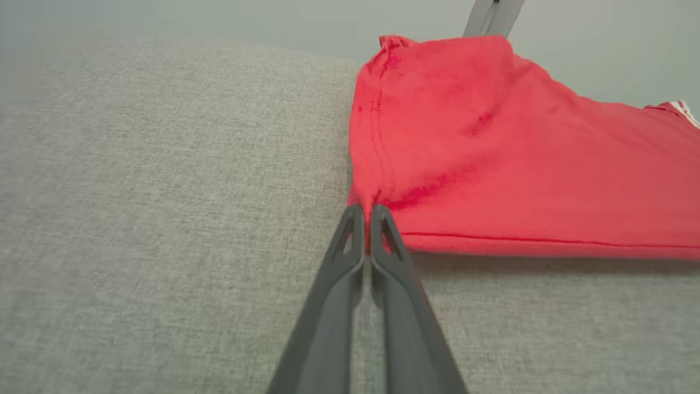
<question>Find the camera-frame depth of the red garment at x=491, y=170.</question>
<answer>17.3 cm</answer>
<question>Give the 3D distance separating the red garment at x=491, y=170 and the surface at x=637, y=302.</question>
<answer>9.1 cm</answer>
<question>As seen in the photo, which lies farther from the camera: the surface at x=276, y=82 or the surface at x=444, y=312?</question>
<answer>the surface at x=276, y=82</answer>
